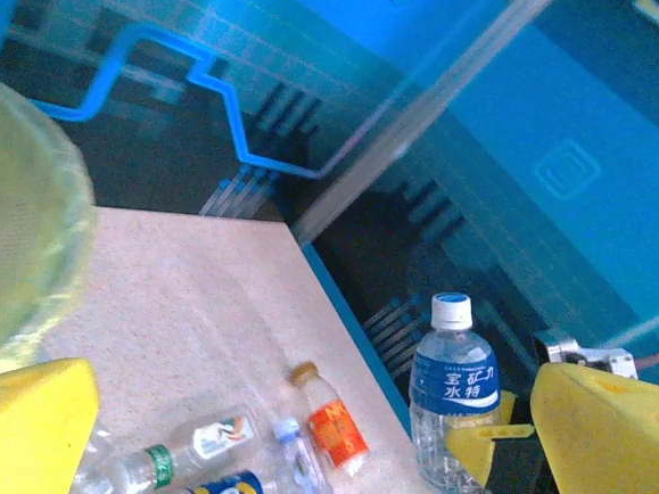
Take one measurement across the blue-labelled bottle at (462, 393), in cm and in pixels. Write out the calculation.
True span ~ 6.9 cm
Opposite edges: (410, 393), (500, 393)
Span in pixels = 500 - 410 = 90 px
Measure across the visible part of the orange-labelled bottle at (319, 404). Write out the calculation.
True span ~ 16.9 cm
Opposite edges: (298, 367), (357, 472)
Span in pixels = sqrt((357 - 298)**2 + (472 - 367)**2) = 120 px
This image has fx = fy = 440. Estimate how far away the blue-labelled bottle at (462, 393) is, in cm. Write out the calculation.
Depth = focal length * true span / span in pixels = 440 * 6.9 / 90 = 33.7 cm
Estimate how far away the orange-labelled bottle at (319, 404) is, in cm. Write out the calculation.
Depth = focal length * true span / span in pixels = 440 * 16.9 / 120 = 62.0 cm
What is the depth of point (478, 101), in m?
0.794
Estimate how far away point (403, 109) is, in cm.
85.2
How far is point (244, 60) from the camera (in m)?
0.589
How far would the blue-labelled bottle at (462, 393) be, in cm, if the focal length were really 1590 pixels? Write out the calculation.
Depth = focal length * true span / span in pixels = 1590 * 6.9 / 90 = 121.9 cm
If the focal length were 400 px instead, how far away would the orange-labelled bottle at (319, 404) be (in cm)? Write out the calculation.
Depth = focal length * true span / span in pixels = 400 * 16.9 / 120 = 56.3 cm
